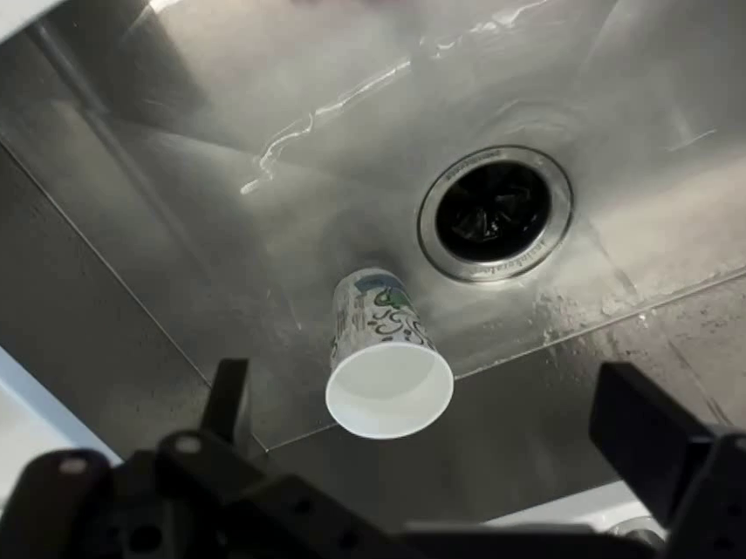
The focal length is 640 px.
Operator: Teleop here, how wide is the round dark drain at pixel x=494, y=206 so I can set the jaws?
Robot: 8.5 centimetres
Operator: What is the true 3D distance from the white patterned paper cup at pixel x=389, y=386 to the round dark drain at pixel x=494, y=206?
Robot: 16.1 centimetres
